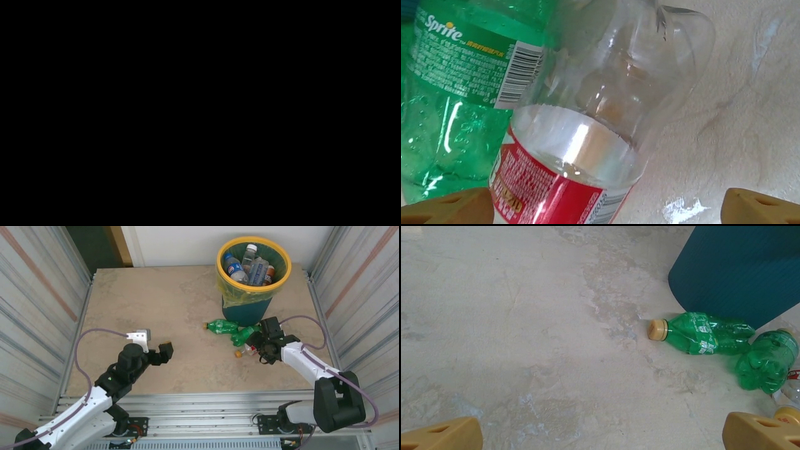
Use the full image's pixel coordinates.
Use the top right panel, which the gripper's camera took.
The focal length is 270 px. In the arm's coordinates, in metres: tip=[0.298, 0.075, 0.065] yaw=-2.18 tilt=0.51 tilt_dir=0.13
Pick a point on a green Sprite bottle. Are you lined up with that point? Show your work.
Green Sprite bottle: pixel (465, 72)
Where the gripper would land: (608, 200)
Error right in the image ≈ -0.057 m
Error up in the image ≈ 0.045 m
Image right, in the arm's axes = (cos(yaw), sin(yaw)) = (cos(-2.18), sin(-2.18)) = (-0.572, -0.820)
Image up, in the arm's axes = (-sin(yaw), cos(yaw)) = (0.820, -0.572)
Move = error right × image right + error up × image up = -0.057 × (-0.572, -0.820) + 0.045 × (0.820, -0.572) = (0.070, 0.021) m
Target = tip + move = (0.298, 0.075) + (0.070, 0.021) = (0.368, 0.096) m
Distance to move = √(0.070² + 0.021²) = 0.073 m
Lined up (within 0.02 m)? 0.073 ≥ 0.02, so no
